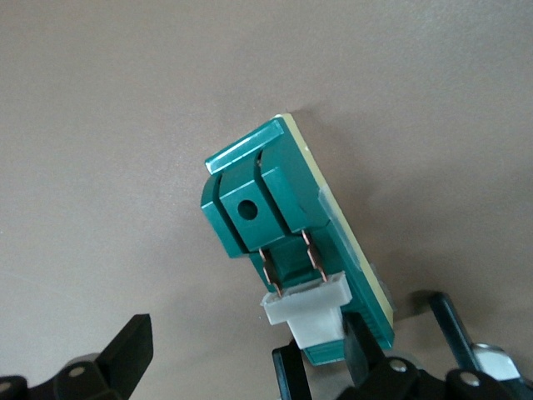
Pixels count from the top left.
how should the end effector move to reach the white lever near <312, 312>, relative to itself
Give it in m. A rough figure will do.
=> Looks like 0.03 m to the right, 0.02 m up and 0.03 m back.
